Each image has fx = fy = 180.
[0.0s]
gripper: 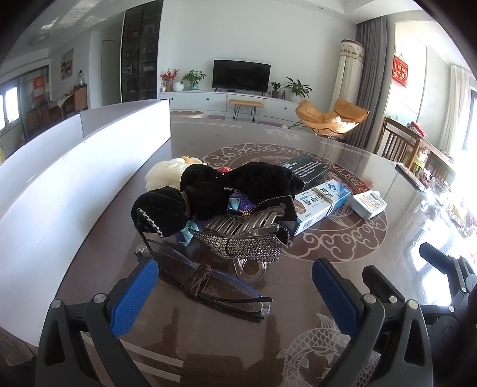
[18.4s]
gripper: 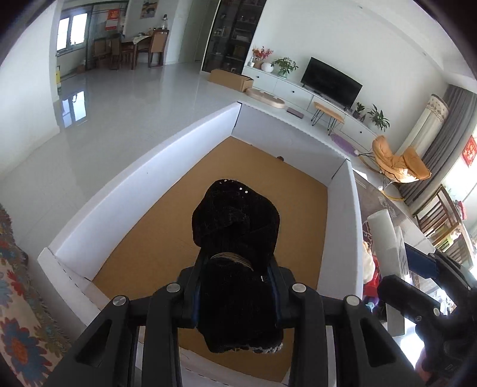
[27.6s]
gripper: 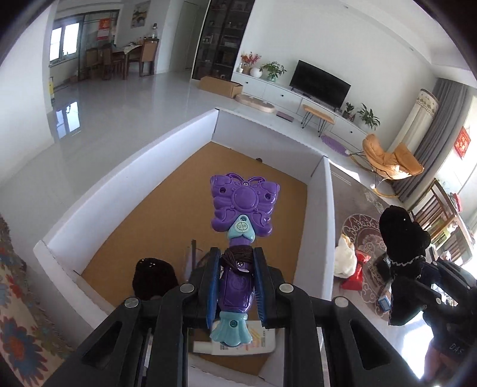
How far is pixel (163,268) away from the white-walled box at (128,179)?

5.4 in

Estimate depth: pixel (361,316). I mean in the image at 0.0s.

2.0 in

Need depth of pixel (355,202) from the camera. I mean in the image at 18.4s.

10.0 in

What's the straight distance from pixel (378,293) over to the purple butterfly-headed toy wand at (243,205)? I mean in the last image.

16.2 in

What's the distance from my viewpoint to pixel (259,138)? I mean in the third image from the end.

17.9 in

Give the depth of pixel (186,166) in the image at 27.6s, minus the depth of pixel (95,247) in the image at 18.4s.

8.6 in

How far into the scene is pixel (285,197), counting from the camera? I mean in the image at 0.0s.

5.2 in

